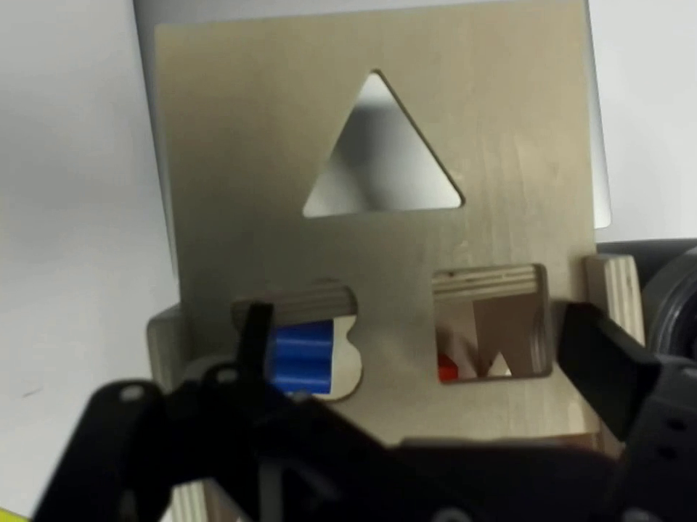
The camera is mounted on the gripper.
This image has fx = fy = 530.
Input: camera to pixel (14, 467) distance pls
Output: 27.4 cm
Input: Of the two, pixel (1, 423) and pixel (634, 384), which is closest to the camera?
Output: pixel (634, 384)
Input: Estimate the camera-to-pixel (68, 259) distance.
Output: 27.2 cm
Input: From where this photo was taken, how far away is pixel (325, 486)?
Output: 8.1 cm
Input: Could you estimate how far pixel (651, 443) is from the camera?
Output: 9.0 cm
